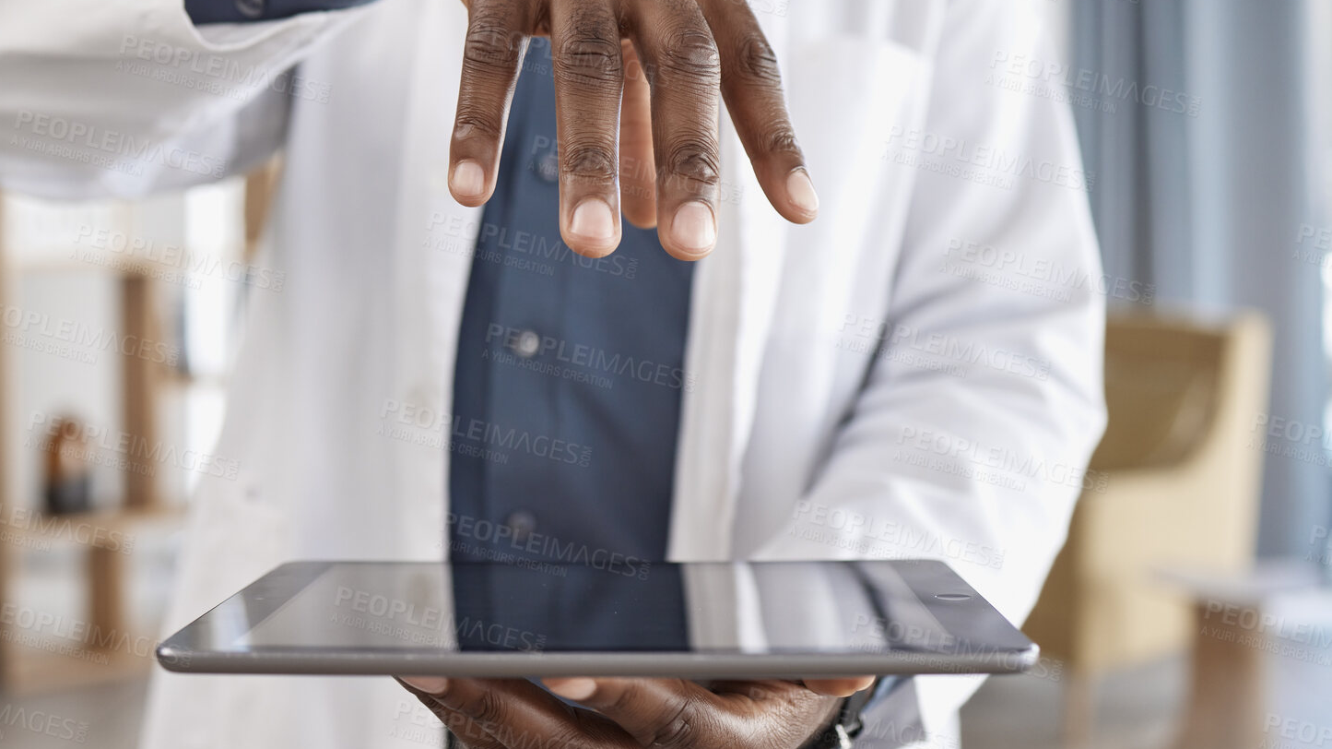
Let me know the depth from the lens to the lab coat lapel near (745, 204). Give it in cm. 71.7 centimeters.
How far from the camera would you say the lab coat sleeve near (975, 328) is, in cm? 71.1 centimeters.
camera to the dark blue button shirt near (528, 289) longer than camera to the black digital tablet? Yes.
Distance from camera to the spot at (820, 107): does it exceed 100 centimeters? No.
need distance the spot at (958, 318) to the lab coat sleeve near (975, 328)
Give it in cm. 1.0 centimeters.
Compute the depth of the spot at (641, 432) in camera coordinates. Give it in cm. 75.3 centimeters.
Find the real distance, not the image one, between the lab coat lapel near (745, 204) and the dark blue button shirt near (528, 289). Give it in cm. 10.4 centimeters.
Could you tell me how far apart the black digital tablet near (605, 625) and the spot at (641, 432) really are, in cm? 28.4 centimeters.
